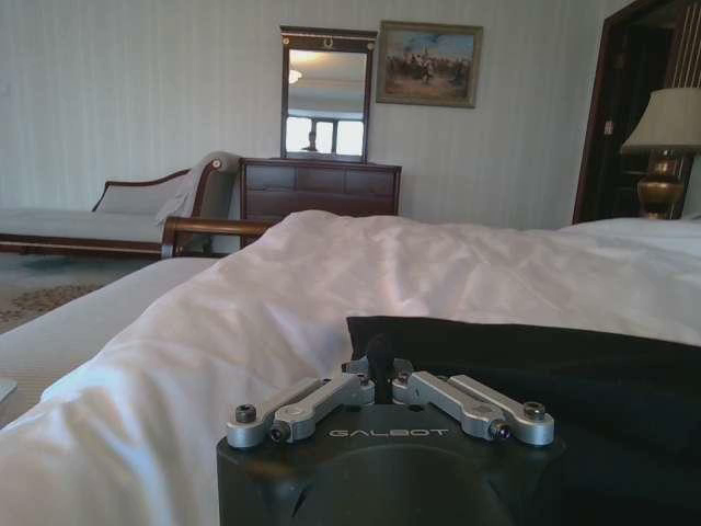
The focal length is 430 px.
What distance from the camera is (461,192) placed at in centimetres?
366.7

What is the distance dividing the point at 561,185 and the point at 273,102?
2.511 metres

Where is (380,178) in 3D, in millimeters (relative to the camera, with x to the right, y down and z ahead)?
(202, -656, 3136)

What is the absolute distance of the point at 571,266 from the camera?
2.820 feet

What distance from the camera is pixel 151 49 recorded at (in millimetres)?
3380

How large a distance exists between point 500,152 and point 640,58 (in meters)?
1.197

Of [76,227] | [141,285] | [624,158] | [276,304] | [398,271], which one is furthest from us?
[624,158]

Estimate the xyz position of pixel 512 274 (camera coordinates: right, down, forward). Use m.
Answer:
(0.261, 0.010, 0.708)

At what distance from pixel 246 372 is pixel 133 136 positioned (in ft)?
12.515

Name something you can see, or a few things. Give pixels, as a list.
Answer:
- black T-shirt (547, 374)

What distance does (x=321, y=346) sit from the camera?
396mm

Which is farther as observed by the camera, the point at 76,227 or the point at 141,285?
the point at 76,227

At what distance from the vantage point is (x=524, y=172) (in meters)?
3.647

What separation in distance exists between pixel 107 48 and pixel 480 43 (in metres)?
2.943

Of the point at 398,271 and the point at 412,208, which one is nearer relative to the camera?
the point at 398,271

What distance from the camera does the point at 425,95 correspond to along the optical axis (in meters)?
3.497

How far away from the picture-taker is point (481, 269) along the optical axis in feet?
2.441

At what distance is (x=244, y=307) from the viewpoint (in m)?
0.391
